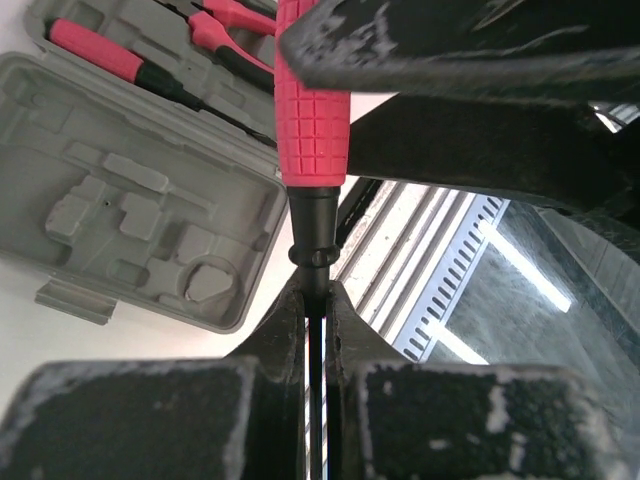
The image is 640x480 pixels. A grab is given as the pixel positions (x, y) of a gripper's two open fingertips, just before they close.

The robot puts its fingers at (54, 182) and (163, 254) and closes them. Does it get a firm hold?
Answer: Yes

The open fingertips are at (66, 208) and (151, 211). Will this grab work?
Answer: No

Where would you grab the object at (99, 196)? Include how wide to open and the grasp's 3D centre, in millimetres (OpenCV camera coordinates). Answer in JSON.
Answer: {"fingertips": [[33, 207], [179, 212]], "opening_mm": 88, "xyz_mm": [-142, -21, 259]}

